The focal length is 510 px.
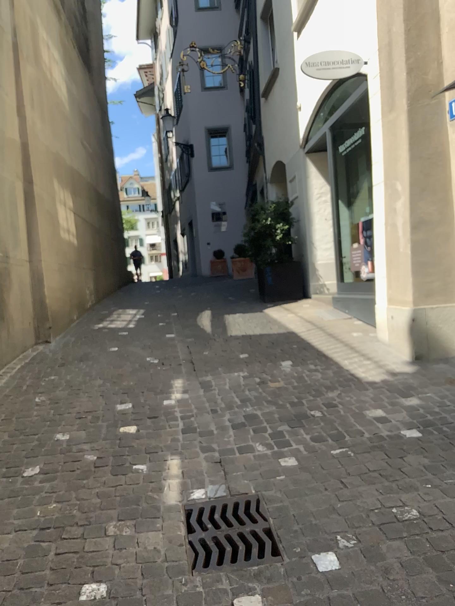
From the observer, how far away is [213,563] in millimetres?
2039

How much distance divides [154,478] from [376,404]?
1.59 m

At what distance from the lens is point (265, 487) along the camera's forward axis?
2.53 meters

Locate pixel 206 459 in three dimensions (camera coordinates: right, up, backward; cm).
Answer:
(-13, -89, -286)

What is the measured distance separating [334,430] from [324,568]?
3.98 feet

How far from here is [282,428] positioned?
3182 millimetres

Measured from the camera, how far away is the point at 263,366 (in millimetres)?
4441

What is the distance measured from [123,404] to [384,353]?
7.54ft

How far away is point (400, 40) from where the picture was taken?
14.0ft

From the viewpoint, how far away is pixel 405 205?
427 centimetres

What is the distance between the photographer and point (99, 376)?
4418mm

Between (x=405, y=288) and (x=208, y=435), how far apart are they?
7.23 feet

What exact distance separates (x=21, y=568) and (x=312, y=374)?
104 inches

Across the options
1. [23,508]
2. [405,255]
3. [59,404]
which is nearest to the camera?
[23,508]

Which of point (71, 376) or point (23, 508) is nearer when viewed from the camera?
point (23, 508)

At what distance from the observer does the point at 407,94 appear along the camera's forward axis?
429 centimetres

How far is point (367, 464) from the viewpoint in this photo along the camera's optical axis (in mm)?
2650

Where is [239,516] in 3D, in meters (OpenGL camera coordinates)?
(0.05, -0.99, -2.33)

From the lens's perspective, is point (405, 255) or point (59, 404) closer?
point (59, 404)

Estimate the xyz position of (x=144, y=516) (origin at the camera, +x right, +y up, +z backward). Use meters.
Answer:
(-0.39, -0.99, -2.33)

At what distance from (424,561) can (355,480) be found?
601mm

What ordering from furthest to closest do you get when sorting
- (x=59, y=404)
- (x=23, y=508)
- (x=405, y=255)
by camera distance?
(x=405, y=255)
(x=59, y=404)
(x=23, y=508)
